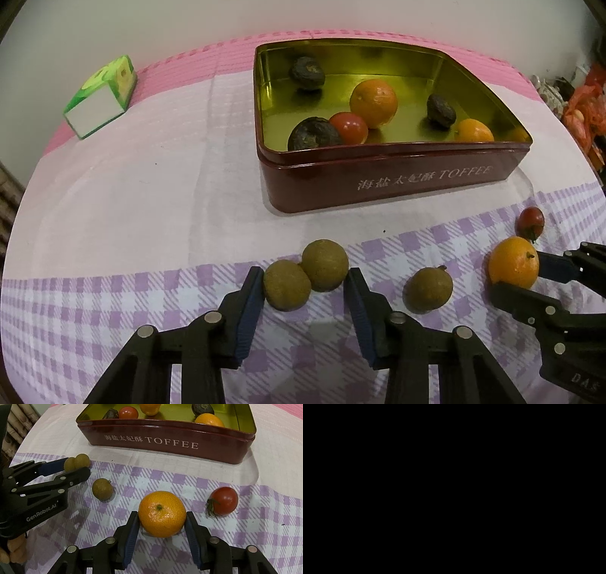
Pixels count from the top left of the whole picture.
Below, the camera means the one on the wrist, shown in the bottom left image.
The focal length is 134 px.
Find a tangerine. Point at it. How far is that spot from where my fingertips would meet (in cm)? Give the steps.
Where the fingertips would meet: pixel (162, 517), depth ≈ 12.9 cm
Tangerine: pixel (162, 513), depth ≈ 10.1 cm
Ahead = object depth - fingertip depth = 10.1 - 12.9 = -2.8 cm
Right of the fingertips ≈ 0.0 cm
Down from the fingertips ≈ -1.1 cm
Distance = sqrt(ahead^2 + right^2 + down^2) = sqrt((-2.8)^2 + 0.0^2 + (-1.1)^2) = 3.0 cm
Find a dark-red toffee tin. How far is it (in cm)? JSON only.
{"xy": [175, 441], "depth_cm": 14.2}
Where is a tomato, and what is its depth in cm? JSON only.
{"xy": [224, 500], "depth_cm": 10.7}
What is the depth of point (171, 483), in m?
0.145
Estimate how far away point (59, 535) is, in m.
0.131
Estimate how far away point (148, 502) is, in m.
0.108
